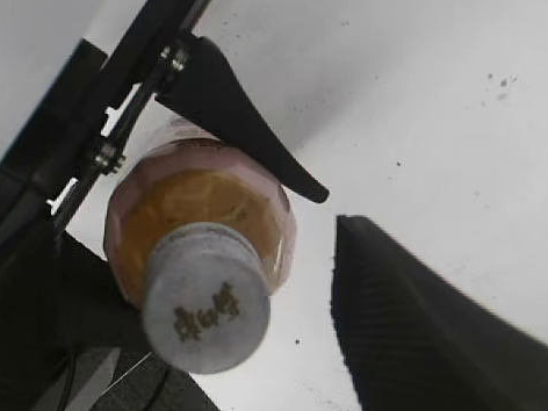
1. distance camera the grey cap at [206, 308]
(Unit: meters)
The camera is 0.119 meters from the grey cap at [206, 308].
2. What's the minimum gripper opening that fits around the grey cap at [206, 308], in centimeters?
About 2.6 centimeters.
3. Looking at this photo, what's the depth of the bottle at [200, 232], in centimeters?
13.1 centimeters, roughly.
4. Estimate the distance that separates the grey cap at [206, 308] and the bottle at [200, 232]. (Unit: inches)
approx 0.7 inches
